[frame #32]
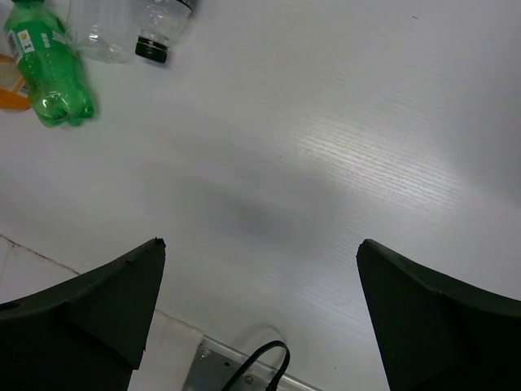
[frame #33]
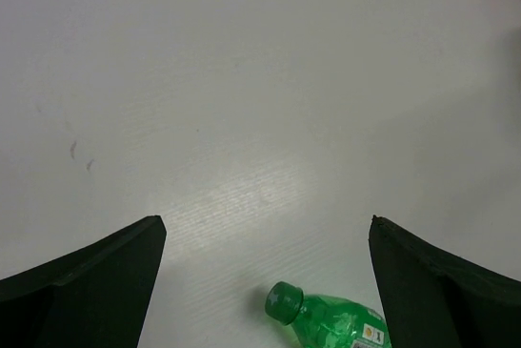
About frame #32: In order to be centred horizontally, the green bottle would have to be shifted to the right.
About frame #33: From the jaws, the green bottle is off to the right as seen in the photo.
